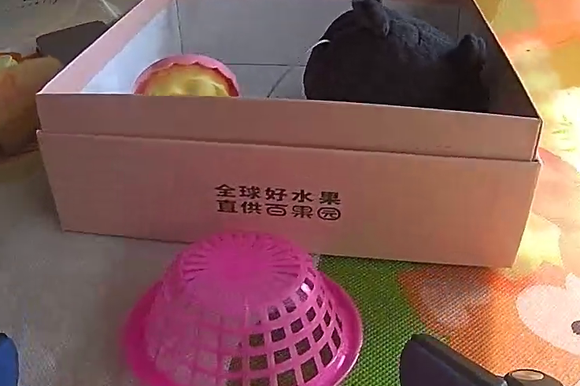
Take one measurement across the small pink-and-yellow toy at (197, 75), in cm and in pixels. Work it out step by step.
Real span ≈ 4.7 cm
Edge pixels: (139, 75), (235, 76)
Apparent span = sqrt((235 - 139)^2 + (76 - 75)^2) = 96 px
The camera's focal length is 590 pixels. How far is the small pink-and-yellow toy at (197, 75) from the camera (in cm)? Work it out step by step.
Depth = focal length * real span / apparent span = 590 * 4.7 / 96 = 28.9 cm
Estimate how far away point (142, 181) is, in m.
0.236
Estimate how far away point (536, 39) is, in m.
0.350
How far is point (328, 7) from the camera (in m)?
0.365
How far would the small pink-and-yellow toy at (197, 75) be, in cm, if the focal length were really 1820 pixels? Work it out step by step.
Depth = focal length * real span / apparent span = 1820 * 4.7 / 96 = 89.1 cm
